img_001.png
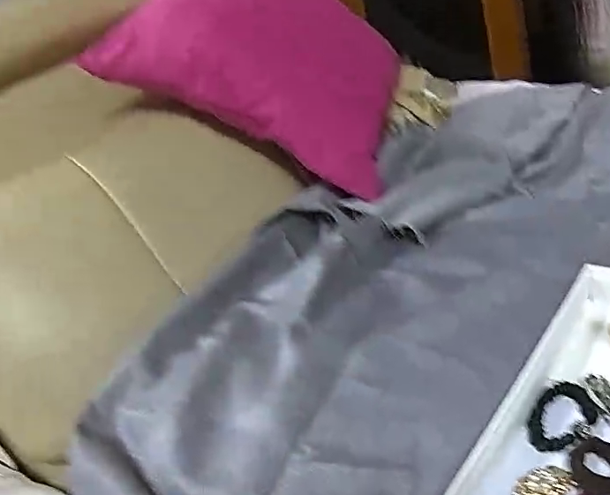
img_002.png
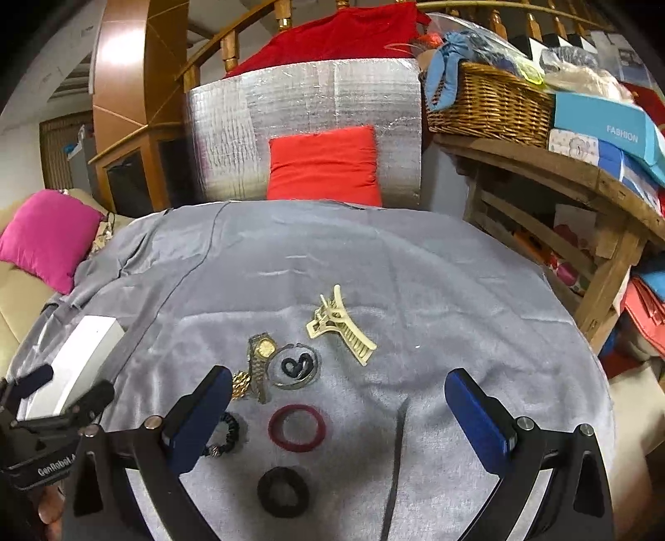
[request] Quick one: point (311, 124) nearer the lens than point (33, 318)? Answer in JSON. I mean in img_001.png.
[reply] {"result": false}
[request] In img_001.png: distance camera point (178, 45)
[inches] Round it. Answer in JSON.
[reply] {"result_in": 23}
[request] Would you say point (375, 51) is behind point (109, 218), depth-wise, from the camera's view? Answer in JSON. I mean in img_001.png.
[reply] {"result": true}
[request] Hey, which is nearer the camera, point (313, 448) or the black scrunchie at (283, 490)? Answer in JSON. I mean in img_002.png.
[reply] {"result": "black scrunchie at (283, 490)"}
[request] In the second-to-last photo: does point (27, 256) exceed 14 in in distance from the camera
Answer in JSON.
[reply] {"result": true}
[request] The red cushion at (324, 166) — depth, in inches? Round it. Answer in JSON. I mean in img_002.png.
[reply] {"result_in": 32}
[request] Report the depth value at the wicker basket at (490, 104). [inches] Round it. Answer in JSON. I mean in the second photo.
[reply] {"result_in": 17}
